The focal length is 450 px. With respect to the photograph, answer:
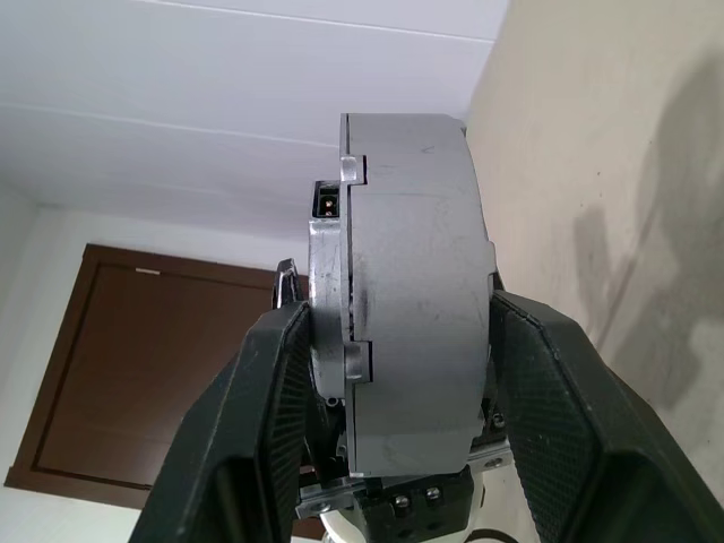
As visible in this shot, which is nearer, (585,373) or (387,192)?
(585,373)

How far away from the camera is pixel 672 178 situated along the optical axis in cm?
19.6

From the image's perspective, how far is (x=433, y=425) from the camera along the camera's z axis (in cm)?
9.5

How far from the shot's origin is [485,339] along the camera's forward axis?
0.288 feet

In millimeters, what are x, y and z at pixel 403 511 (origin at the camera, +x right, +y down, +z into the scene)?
(14, 72, 132)

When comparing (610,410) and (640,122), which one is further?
(640,122)

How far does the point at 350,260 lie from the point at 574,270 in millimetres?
233

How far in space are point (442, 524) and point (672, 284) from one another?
0.450 feet

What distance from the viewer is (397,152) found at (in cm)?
10.7

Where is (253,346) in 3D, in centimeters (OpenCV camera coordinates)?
(-1.7, 1.3, 7.5)

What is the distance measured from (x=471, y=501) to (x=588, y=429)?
0.098 m

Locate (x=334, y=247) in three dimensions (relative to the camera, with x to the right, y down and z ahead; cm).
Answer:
(-0.5, -0.5, 9.7)

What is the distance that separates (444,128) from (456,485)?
0.104 metres

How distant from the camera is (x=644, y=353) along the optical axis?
19.9cm

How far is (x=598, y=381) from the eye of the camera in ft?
0.214

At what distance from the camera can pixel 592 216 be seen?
0.264m

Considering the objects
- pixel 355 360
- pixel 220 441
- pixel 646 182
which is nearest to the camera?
pixel 220 441

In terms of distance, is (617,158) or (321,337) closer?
(321,337)

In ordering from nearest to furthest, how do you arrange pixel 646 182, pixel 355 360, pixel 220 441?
pixel 220 441
pixel 355 360
pixel 646 182

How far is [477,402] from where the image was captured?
0.092m

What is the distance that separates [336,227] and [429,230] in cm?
2.1

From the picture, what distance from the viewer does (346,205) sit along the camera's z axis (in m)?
0.096
